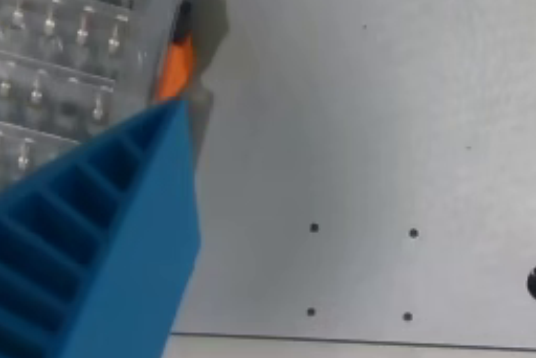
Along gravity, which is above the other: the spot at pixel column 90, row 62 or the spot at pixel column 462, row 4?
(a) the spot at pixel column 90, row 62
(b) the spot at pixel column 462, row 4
(a) the spot at pixel column 90, row 62
